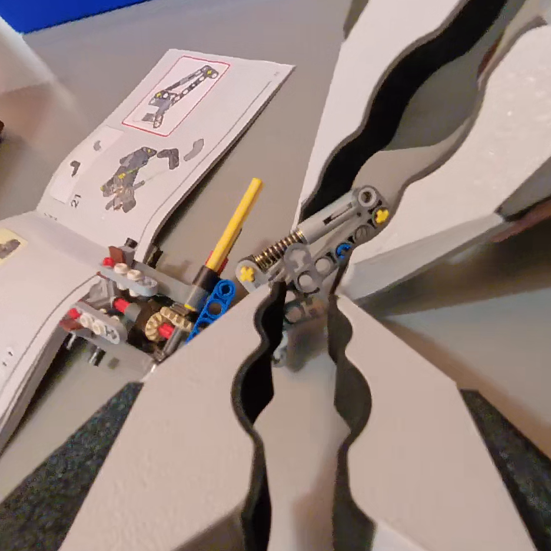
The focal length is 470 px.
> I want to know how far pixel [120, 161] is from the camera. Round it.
11 inches
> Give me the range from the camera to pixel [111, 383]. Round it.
8 inches
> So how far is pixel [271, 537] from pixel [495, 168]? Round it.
5 inches
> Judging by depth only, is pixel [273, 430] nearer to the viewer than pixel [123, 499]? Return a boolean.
False
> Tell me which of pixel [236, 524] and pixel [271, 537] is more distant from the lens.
Pixel [271, 537]
